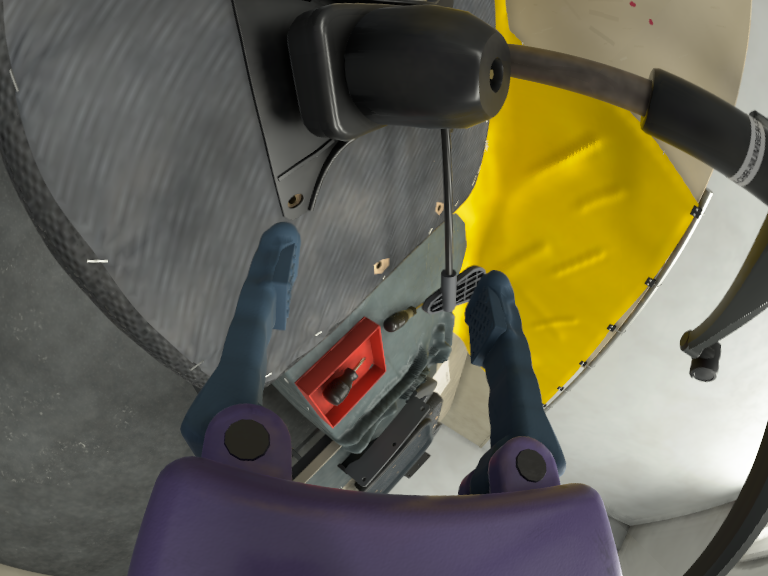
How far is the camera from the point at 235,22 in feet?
0.315

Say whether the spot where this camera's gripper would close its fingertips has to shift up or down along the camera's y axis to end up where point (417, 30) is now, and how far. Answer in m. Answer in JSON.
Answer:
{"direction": "up", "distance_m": 0.094}

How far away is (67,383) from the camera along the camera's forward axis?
0.579 meters

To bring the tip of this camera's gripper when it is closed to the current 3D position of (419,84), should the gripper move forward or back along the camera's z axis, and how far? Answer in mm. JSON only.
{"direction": "back", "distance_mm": 34}

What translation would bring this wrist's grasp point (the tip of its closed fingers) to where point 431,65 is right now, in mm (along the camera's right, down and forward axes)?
(16, -79, -42)

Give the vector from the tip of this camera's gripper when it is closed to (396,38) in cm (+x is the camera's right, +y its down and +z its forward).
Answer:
(0.3, -9.2, -4.5)

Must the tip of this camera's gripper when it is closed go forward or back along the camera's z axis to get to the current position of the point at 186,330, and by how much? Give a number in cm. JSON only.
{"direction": "forward", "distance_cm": 2.1}

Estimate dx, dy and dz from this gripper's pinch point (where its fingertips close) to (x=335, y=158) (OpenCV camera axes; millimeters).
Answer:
(-34, -79, 49)

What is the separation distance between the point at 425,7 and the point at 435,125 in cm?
5.9

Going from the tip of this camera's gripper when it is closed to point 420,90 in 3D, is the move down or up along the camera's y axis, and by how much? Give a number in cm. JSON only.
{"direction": "up", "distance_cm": 7.3}

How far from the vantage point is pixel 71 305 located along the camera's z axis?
0.556 metres

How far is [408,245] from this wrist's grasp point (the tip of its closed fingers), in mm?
203

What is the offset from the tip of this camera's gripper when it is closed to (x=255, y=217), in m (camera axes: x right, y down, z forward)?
(-0.079, -0.036, 0.032)

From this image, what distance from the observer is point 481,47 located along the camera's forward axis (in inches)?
3.33

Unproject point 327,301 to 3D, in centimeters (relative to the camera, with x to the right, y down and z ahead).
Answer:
(-4.9, 1.2, 26.3)

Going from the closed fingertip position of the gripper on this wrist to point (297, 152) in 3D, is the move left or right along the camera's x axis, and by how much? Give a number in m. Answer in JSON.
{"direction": "left", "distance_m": 0.055}

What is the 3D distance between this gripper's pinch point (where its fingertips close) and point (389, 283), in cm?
32.3

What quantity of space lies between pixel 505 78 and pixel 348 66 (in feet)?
0.235

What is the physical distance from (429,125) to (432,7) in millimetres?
59

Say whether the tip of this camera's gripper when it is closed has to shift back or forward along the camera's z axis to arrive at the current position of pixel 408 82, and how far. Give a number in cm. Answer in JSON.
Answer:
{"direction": "back", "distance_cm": 3.3}
